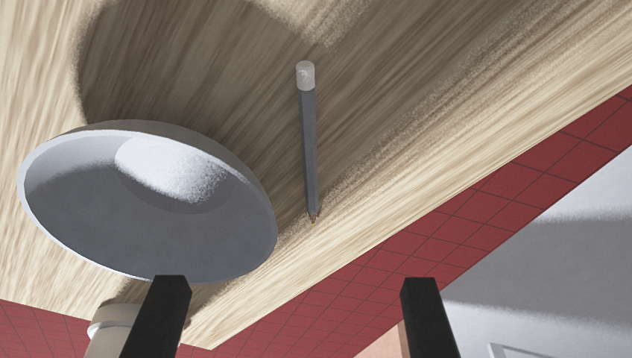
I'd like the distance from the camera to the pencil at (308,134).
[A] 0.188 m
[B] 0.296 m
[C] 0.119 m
[A]
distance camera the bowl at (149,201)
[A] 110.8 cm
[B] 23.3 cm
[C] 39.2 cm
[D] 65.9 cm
[B]
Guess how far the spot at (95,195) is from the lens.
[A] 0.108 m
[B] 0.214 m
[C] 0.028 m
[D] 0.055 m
[B]
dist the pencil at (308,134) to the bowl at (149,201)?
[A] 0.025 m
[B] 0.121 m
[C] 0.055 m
[B]
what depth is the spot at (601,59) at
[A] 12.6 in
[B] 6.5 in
[B]
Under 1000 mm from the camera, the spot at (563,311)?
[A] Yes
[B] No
[B]
